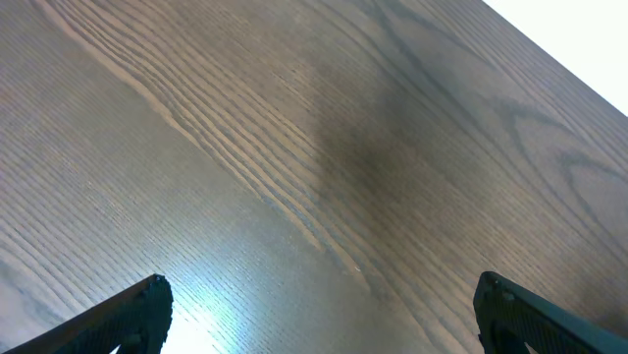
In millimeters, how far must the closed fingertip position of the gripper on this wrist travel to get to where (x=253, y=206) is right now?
225

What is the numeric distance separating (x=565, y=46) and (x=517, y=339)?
0.443 metres

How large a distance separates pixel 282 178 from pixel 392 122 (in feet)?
0.435

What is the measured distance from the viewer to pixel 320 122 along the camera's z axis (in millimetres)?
335

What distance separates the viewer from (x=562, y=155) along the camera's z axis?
14.10 inches

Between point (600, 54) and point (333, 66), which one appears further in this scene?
point (600, 54)

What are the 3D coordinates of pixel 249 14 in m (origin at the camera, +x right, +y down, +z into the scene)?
(-0.073, -0.180, 0.349)

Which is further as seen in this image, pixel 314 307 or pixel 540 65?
pixel 540 65

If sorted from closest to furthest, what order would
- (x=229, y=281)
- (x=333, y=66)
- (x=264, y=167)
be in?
1. (x=229, y=281)
2. (x=264, y=167)
3. (x=333, y=66)

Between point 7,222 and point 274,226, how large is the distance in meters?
0.240

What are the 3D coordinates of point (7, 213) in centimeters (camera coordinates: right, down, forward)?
(-28.1, 3.3, 28.7)

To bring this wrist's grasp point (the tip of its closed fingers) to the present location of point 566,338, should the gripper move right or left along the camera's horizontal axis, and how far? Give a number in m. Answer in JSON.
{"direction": "right", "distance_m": 0.049}

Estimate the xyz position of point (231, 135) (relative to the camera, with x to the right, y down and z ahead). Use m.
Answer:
(-0.086, -0.043, 0.323)

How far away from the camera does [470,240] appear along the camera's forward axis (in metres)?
0.330

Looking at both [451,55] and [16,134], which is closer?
[16,134]

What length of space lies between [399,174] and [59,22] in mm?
386

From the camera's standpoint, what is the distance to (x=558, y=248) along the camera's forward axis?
13.32 inches

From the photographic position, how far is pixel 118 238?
294 millimetres

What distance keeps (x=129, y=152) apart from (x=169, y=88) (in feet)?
0.251

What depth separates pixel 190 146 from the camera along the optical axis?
1.038 feet

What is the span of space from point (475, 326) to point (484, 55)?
29.9cm

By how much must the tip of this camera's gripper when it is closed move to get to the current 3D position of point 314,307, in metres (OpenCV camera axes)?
(0.000, 0.089, 0.207)

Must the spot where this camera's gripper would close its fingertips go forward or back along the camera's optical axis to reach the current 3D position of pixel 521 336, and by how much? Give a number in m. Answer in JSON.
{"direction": "back", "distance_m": 0.021}

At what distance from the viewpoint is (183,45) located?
0.334 m

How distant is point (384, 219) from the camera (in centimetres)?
32.4

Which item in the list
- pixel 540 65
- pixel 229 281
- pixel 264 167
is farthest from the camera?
pixel 540 65

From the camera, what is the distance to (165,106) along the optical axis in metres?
0.321
